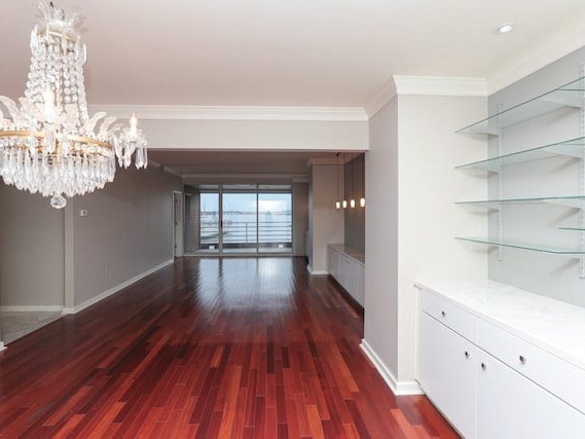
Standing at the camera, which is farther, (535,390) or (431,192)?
(431,192)

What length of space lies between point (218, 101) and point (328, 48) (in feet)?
4.31

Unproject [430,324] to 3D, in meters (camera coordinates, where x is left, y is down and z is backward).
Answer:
(-1.03, 0.79, -2.38)

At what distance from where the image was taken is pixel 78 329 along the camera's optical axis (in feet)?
13.0

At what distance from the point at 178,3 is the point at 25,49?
4.20ft

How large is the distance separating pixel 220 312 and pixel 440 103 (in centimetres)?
389

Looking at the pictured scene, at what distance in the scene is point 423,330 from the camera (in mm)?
2500

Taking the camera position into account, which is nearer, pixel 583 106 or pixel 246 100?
pixel 583 106

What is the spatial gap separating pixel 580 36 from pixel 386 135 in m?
1.34

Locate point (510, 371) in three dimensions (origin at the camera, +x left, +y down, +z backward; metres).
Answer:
(-1.09, 0.76, -1.58)

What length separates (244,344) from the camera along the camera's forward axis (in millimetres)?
3548

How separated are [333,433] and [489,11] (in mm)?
2713

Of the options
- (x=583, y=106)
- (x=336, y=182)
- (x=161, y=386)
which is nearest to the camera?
(x=583, y=106)

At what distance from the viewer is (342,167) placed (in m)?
7.59

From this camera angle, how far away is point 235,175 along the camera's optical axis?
10.3 meters

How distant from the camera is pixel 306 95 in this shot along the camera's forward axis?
2.88 m

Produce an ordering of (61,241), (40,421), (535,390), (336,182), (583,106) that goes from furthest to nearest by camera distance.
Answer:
(336,182) → (61,241) → (40,421) → (583,106) → (535,390)

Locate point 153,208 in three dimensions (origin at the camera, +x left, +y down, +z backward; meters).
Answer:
(3.38, -0.28, -7.71)

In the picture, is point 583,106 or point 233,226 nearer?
point 583,106

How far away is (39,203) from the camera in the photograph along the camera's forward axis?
15.2ft

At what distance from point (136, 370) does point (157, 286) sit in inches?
139

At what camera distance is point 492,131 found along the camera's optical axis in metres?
2.48

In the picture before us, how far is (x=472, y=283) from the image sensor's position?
2492 mm
